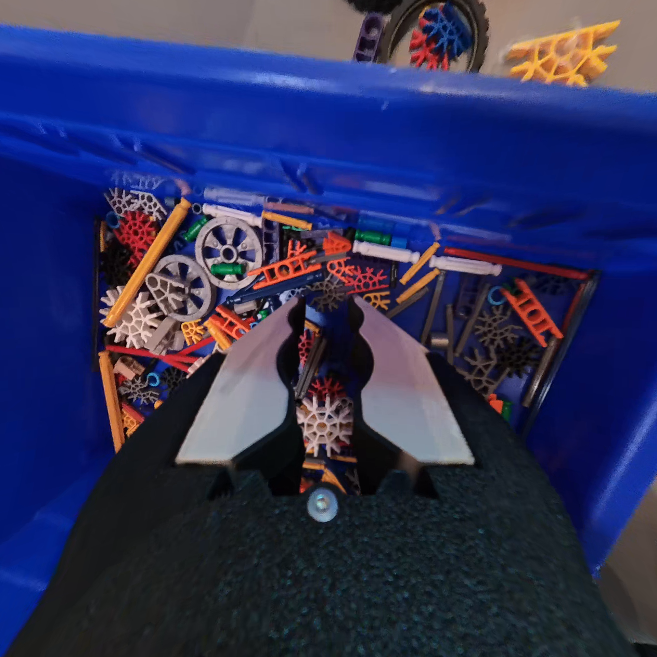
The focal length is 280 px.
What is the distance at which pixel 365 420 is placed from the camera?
0.07m

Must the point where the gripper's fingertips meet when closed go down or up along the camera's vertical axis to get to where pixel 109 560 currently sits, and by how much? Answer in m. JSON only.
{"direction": "down", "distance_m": 0.055}

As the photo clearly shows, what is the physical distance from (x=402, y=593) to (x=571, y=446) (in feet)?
0.44

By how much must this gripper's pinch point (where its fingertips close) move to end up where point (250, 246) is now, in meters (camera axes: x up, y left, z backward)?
(0.029, 0.042, 0.004)

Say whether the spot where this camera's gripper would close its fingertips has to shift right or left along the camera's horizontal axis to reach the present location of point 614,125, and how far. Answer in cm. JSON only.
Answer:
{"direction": "right", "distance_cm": 4.2}

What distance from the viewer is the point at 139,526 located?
0.170 ft

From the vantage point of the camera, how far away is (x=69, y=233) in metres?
0.14

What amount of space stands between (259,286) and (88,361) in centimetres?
12.1

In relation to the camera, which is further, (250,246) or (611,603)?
(611,603)

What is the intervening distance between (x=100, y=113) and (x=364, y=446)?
10.3cm

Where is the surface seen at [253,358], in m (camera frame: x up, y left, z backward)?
(-0.010, 0.025, -0.092)

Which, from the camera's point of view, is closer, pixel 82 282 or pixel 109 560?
pixel 109 560

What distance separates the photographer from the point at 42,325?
0.14 metres

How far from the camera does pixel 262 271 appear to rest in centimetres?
14.7

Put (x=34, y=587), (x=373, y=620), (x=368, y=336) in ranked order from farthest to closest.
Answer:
(x=34, y=587)
(x=368, y=336)
(x=373, y=620)

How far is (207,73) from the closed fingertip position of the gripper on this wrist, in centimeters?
11.1

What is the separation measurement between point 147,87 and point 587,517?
199mm

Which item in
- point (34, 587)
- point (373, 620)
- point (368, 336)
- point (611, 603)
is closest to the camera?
point (373, 620)

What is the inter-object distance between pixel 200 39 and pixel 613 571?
15.17 inches

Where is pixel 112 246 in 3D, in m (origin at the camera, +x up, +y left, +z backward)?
(0.047, 0.123, -0.157)

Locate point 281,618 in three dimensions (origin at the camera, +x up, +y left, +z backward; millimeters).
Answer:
(-41, 7, -39)

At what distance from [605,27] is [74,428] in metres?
0.33

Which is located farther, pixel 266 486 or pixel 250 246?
pixel 250 246

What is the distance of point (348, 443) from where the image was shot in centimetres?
17.1

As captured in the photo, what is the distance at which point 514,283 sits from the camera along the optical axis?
13.8 cm

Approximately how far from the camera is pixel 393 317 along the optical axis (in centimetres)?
15.2

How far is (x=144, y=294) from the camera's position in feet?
0.53
